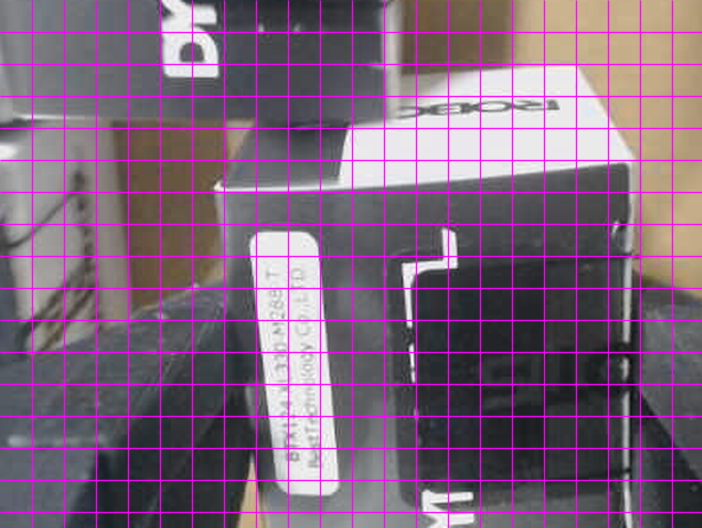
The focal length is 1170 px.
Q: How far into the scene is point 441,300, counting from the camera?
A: Roughly 0.131 metres from the viewpoint.
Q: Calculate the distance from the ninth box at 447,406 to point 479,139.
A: approx 0.031 metres
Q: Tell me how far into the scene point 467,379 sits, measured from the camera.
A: Looks like 0.134 metres.
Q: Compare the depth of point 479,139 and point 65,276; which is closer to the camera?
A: That's point 479,139.
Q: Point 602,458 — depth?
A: Point 602,458 sits about 0.137 metres away.
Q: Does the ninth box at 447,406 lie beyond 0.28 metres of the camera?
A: No
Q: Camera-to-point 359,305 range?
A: Around 0.131 metres.
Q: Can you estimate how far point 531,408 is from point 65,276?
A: Around 0.077 metres.
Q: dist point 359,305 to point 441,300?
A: ~0.009 metres
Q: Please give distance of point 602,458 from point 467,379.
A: I get 0.019 metres.
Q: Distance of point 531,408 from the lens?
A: Roughly 0.135 metres from the viewpoint.
